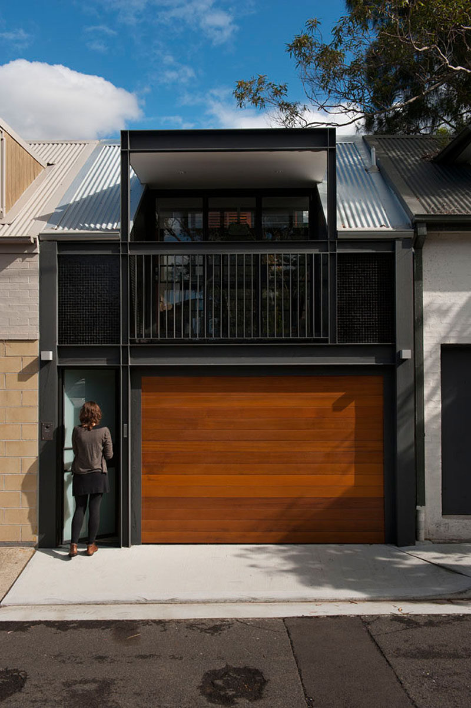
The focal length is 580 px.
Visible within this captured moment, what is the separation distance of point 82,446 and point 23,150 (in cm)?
453

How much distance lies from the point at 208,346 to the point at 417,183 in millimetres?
4055

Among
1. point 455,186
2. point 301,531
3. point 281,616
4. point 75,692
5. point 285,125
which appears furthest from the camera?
point 285,125

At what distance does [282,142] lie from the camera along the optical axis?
7.12 metres

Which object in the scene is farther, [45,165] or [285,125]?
[285,125]

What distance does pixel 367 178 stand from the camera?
8844mm

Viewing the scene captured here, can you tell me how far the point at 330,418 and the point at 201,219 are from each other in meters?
3.58

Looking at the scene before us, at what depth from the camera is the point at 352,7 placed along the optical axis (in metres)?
11.8

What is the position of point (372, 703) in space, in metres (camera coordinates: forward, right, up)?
(3.72, 0.87, -2.22)

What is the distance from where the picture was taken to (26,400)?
23.1 ft

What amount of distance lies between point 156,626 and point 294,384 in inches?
130

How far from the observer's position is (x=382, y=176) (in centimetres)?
885

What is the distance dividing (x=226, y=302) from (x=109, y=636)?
13.9 ft

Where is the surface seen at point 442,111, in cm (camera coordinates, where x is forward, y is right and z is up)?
(1396, 494, 579)

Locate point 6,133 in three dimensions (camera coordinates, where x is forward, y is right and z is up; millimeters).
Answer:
(7844, -3077, 2955)

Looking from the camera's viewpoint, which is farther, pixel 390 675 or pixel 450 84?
pixel 450 84

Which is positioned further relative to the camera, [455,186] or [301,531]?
[455,186]

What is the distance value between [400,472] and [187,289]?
11.6 feet

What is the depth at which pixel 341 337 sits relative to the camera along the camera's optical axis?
23.5 feet

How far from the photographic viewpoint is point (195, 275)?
764cm

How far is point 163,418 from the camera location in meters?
7.22

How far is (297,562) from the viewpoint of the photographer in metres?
6.45

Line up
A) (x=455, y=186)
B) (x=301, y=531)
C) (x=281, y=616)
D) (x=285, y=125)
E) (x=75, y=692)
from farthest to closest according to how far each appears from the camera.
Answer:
(x=285, y=125)
(x=455, y=186)
(x=301, y=531)
(x=281, y=616)
(x=75, y=692)
